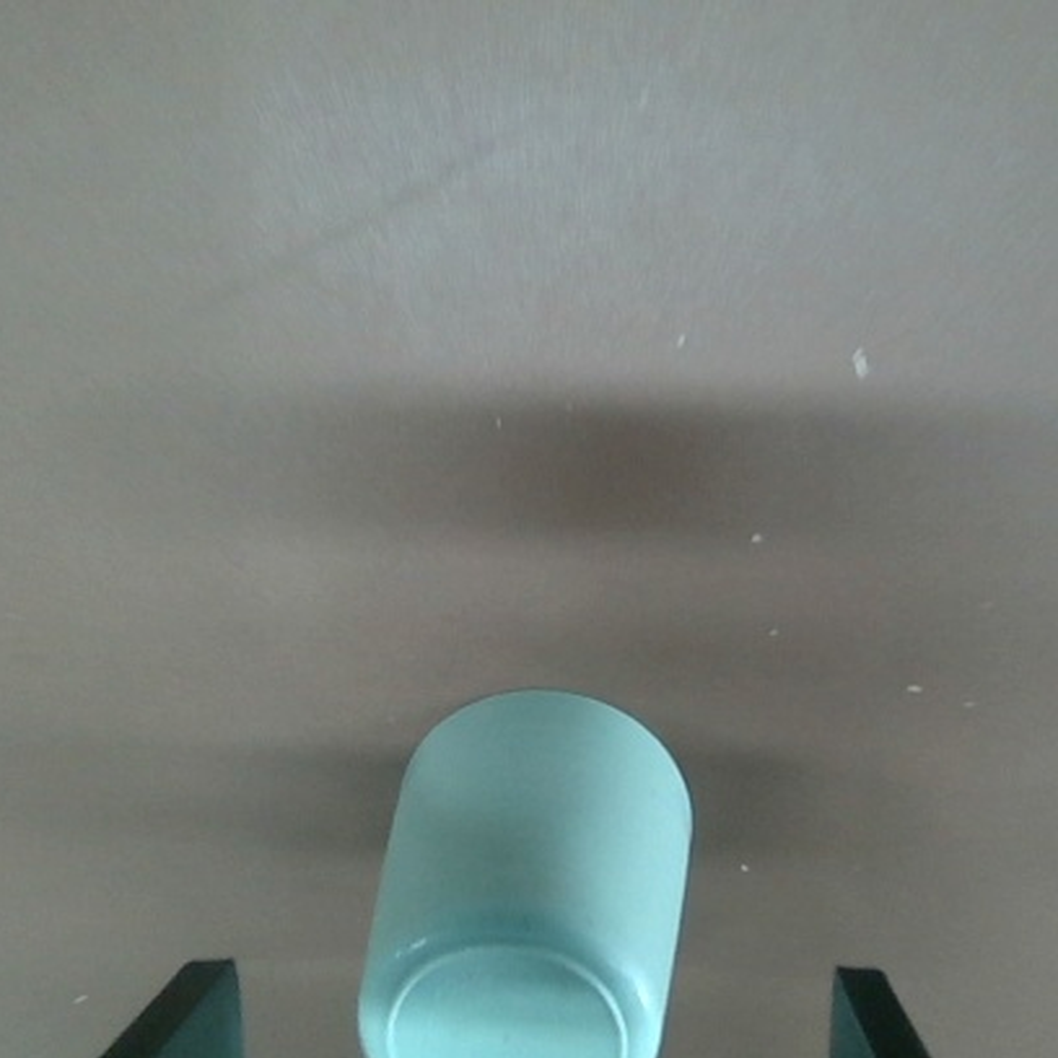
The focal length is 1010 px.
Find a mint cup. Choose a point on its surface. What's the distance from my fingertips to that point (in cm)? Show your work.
Where the fingertips would meet: at (547, 991), depth ~ 16.4 cm
Mint cup: at (535, 869), depth ~ 18.0 cm
Forward = object depth - fingertip depth = 18.0 - 16.4 = 1.6 cm
Right of the fingertips ~ -0.3 cm
Down from the fingertips ~ -1.6 cm
Distance = sqrt(forward**2 + right**2 + down**2) = sqrt(1.6**2 + (-0.3)**2 + (-1.6)**2) = 2.3 cm
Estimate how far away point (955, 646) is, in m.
0.242
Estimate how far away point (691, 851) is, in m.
0.260
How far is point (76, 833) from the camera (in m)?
0.262
